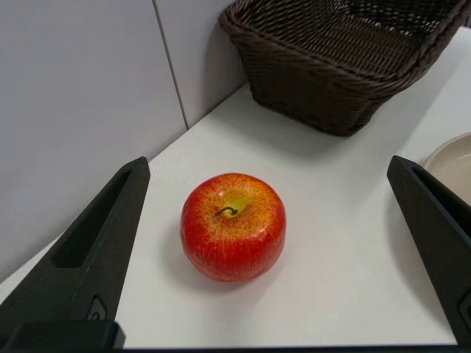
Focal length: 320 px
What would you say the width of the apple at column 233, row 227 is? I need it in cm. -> 7.7 cm
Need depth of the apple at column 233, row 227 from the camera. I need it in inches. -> 8.7 in
